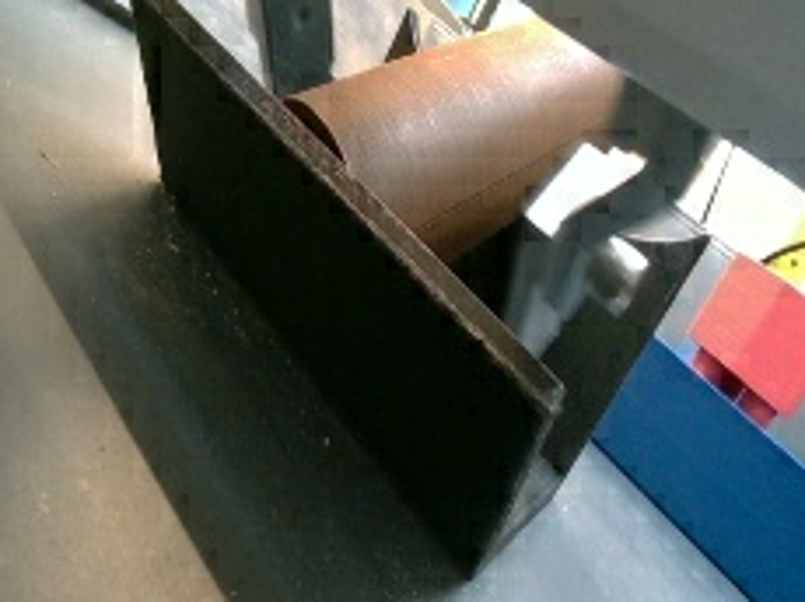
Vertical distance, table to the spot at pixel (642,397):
0.028 meters
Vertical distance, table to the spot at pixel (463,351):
0.032 meters
